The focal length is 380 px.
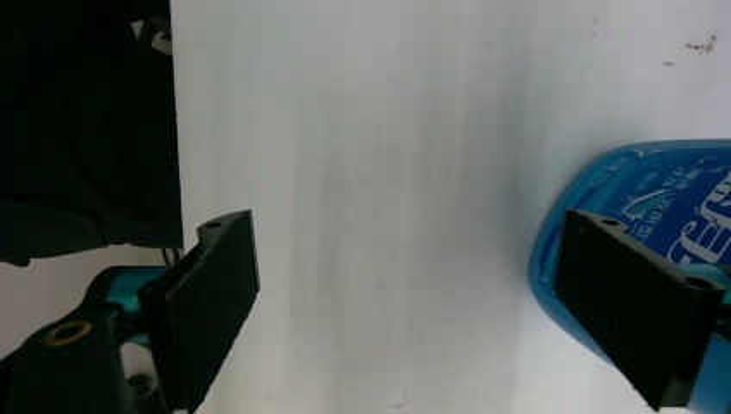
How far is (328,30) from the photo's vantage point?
0.168 metres

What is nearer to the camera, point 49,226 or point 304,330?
point 304,330

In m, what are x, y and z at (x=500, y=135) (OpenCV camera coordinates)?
(0.065, -0.035, 0.179)

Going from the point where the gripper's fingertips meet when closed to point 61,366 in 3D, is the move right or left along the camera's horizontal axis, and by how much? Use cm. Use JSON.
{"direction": "left", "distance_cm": 5.2}

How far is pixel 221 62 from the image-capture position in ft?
0.547

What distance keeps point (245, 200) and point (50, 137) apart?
12.5cm

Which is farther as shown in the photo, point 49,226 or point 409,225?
point 49,226

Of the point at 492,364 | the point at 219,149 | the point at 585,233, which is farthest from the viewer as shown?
the point at 492,364

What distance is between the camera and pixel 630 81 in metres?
0.179

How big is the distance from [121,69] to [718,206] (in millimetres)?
284

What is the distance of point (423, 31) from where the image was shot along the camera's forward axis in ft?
0.558

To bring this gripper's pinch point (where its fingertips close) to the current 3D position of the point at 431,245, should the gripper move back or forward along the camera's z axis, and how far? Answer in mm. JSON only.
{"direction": "forward", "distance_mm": 71}

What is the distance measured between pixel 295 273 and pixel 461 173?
0.093 meters

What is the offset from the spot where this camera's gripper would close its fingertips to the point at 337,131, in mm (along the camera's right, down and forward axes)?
(-21, -43, 61)

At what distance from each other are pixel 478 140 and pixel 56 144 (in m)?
0.227

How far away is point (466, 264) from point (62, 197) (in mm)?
226

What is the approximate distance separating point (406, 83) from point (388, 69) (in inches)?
0.40

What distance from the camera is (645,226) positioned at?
0.453 ft

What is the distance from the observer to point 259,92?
0.556ft

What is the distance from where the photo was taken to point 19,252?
0.732ft

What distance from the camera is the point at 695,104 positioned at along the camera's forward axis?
0.598 ft

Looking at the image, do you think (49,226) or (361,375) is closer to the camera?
(361,375)

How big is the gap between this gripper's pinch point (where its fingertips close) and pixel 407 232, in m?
0.071

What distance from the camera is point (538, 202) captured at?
18.4 centimetres

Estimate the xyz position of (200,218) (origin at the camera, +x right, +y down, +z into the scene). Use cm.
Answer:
(-7.7, 0.5, 17.5)

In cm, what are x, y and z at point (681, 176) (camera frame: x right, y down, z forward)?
(11.6, -1.1, 13.6)

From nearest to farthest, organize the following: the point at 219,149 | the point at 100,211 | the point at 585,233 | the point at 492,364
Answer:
the point at 585,233 < the point at 219,149 < the point at 492,364 < the point at 100,211
